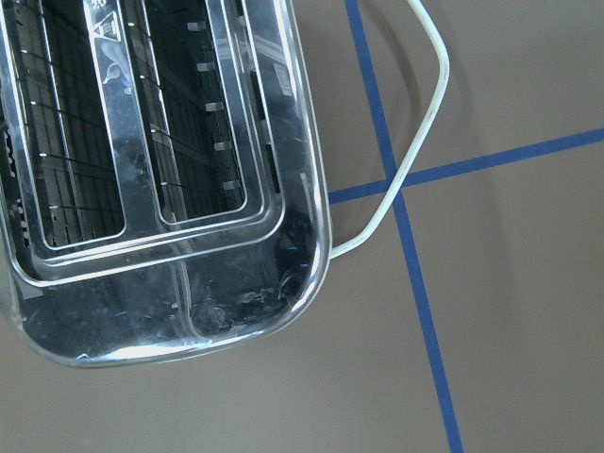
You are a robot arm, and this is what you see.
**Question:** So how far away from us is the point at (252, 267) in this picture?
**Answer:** 18.1 cm

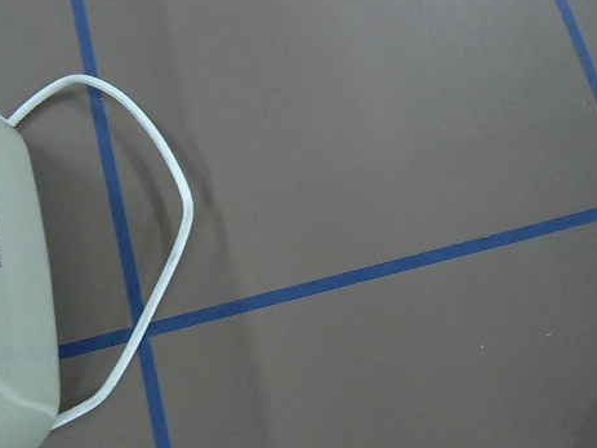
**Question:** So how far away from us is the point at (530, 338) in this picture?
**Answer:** 46.2 cm

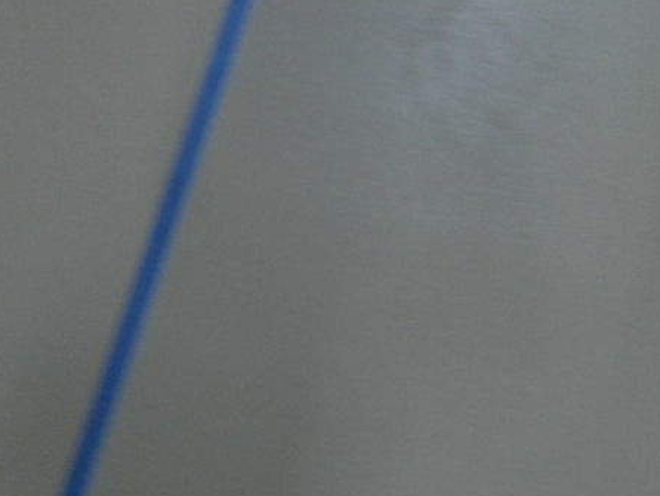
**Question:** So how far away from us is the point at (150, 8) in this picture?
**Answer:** 31.0 cm

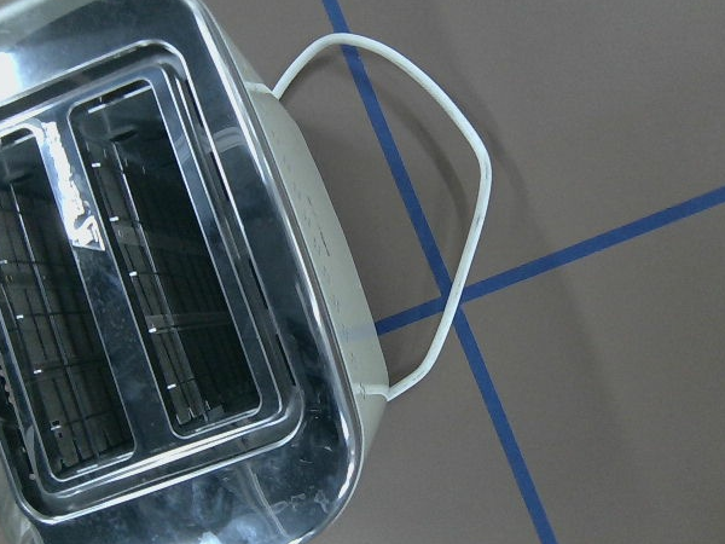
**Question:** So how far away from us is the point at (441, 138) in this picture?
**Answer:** 39.3 cm

